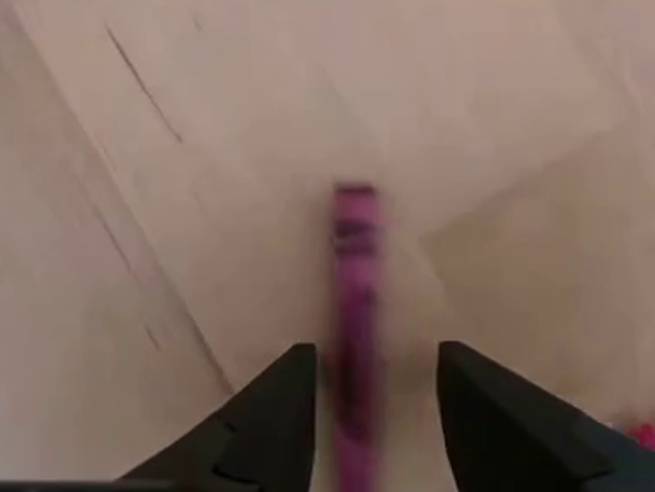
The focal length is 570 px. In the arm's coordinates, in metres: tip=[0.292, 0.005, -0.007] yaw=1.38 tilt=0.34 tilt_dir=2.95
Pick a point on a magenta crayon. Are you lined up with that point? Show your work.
Magenta crayon: pixel (355, 360)
Going straight down, the gripper lands at: (383, 359)
Error right in the image ≈ -0.005 m
Error up in the image ≈ 0.000 m
Image right, in the arm's axes = (cos(yaw), sin(yaw)) = (cos(1.38), sin(1.38)) = (0.190, 0.982)
Image up, in the arm's axes = (-sin(yaw), cos(yaw)) = (-0.982, 0.190)
Move = error right × image right + error up × image up = -0.005 × (0.190, 0.982) + 0.000 × (-0.982, 0.190) = (-0.001, -0.005) m
New position = tip + move = (0.292, 0.005) + (-0.001, -0.005) = (0.291, 0.000) m
Length of the move = √((-0.001)² + (-0.005)²) = 0.005 m
Lined up (within 0.02 m)? 0.005 < 0.02, so yes
